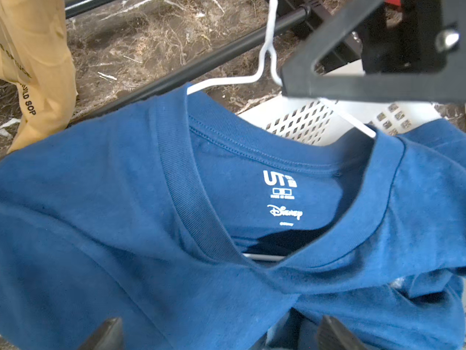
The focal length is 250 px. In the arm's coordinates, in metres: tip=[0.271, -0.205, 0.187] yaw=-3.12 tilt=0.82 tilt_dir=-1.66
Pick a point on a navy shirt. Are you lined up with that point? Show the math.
Navy shirt: pixel (100, 220)
Where the gripper would land, going straight down: (208, 313)
Error right in the picture ≈ -0.067 m
Error up in the picture ≈ 0.050 m
Picture right, in the arm's axes = (cos(yaw), sin(yaw)) = (cos(-3.12), sin(-3.12)) = (-1.000, -0.022)
Picture up, in the arm's axes = (-sin(yaw), cos(yaw)) = (0.022, -1.000)
Move = error right · picture right + error up · picture up = -0.067 · (-1.000, -0.022) + 0.050 · (0.022, -1.000) = (0.068, -0.049) m
New position = tip + move = (0.271, -0.205) + (0.068, -0.049) = (0.339, -0.254) m
Length of the move = √(0.068² + (-0.049)²) = 0.084 m
Lined up (within 0.02 m)? 0.084 ≥ 0.02, so no
